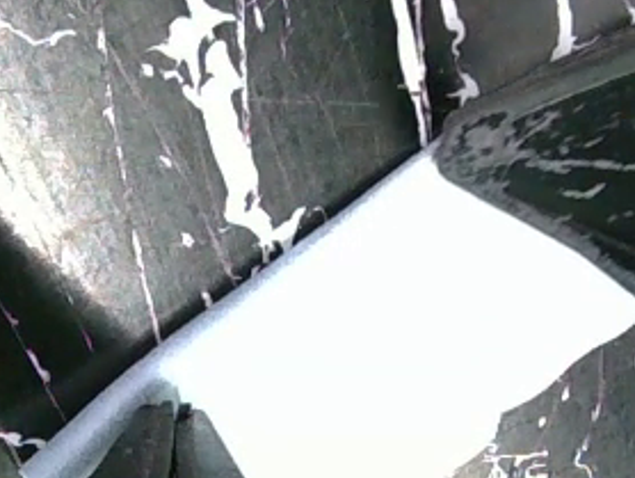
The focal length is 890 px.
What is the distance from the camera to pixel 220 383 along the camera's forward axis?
0.151 meters

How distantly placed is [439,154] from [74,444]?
7.7 centimetres

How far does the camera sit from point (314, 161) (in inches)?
5.89

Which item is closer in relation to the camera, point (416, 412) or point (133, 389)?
point (133, 389)

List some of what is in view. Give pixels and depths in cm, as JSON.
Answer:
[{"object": "cloth", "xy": [407, 348], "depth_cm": 17.5}]

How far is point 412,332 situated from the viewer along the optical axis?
0.174 meters

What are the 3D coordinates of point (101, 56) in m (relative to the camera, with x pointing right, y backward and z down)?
(-0.030, -0.124, -0.026)

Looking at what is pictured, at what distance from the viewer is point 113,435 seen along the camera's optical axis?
0.462ft

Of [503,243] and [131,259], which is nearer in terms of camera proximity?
[131,259]

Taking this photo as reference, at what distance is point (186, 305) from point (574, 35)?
8.8 cm

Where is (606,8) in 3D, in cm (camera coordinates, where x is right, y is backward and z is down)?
(5.2, -17.6, -4.2)

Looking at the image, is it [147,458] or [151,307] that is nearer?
[147,458]

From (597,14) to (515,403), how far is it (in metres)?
0.081

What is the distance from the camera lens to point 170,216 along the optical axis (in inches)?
5.41

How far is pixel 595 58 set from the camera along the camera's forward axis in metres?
0.129

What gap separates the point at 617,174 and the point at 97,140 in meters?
0.074

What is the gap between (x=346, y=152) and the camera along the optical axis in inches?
6.02

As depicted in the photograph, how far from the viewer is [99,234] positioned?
13.2 cm
